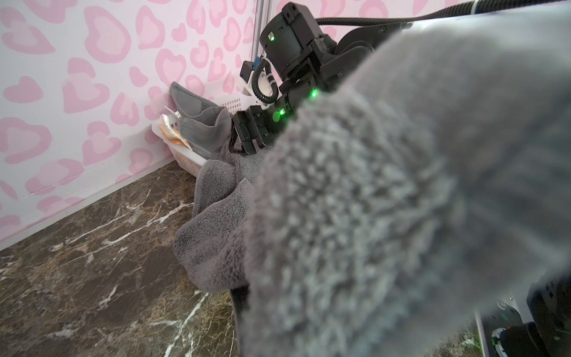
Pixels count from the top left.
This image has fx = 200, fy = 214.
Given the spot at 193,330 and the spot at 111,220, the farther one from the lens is the spot at 111,220.
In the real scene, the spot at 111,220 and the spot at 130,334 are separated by 8 inches, point to point.
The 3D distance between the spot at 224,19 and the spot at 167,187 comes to 16 inches.
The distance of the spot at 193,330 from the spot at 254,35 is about 27 inches.
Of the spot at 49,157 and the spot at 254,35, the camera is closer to the spot at 49,157.
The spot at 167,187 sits 17 inches from the camera.
